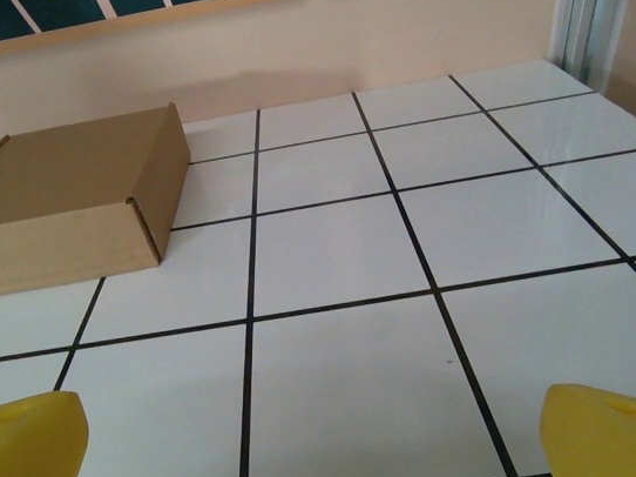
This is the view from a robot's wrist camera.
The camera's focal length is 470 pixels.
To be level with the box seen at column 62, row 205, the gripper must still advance 19.3 centimetres.
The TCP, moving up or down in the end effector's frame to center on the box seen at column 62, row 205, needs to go 3.3 centimetres down.
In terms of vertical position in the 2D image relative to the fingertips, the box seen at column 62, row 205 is further up.
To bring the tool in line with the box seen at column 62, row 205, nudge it left.
